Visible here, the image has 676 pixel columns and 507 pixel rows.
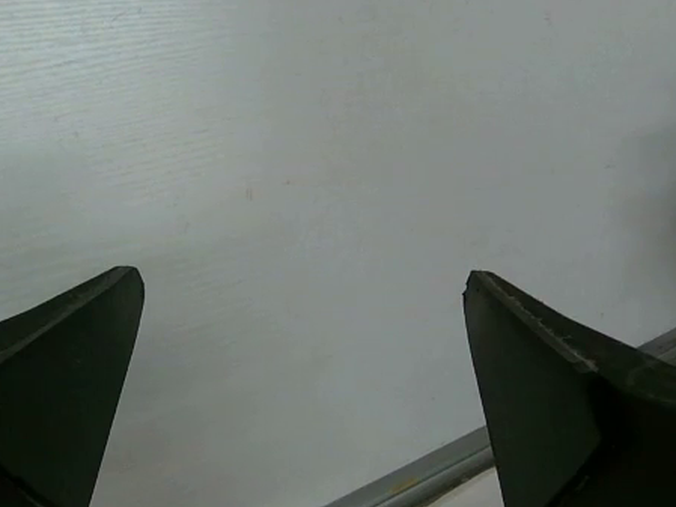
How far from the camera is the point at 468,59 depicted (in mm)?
397

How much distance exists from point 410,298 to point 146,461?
186 millimetres

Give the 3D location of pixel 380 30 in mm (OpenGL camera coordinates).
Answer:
(26, 140, -363)

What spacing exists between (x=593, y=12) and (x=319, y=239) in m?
0.287

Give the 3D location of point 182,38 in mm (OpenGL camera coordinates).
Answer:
(-84, 116, -309)

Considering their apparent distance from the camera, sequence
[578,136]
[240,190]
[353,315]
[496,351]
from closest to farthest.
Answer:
[496,351], [240,190], [353,315], [578,136]

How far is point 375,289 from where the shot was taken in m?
0.381

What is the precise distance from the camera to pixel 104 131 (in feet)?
0.971

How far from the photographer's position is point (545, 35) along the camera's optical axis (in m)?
0.426

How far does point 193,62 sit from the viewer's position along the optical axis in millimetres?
313

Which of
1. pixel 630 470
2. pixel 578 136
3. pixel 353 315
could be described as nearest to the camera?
pixel 630 470

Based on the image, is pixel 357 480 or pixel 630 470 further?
pixel 357 480

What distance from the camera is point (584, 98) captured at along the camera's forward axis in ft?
1.475

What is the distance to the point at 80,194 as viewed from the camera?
11.59 inches

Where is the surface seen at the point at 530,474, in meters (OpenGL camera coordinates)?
(0.034, -0.039, -0.107)

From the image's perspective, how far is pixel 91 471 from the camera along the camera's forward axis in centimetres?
12.2

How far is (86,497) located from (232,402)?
22.7cm

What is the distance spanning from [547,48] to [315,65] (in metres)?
0.190

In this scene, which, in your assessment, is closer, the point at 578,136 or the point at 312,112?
the point at 312,112

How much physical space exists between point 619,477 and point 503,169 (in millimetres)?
365

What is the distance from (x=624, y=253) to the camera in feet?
1.594

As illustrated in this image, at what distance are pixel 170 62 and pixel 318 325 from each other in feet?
0.573
